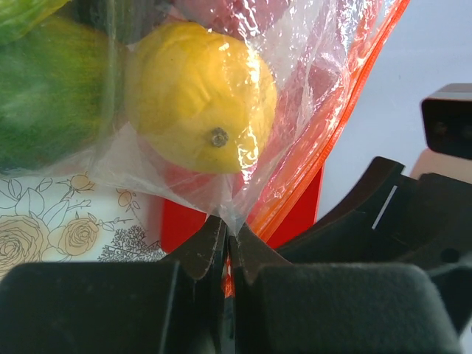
**Any idea how wide the food at (x=200, y=97) is?**
Just about 5.5 centimetres.

**Report the depth value at the food at (x=200, y=97).**
Depth: 9.1 centimetres.

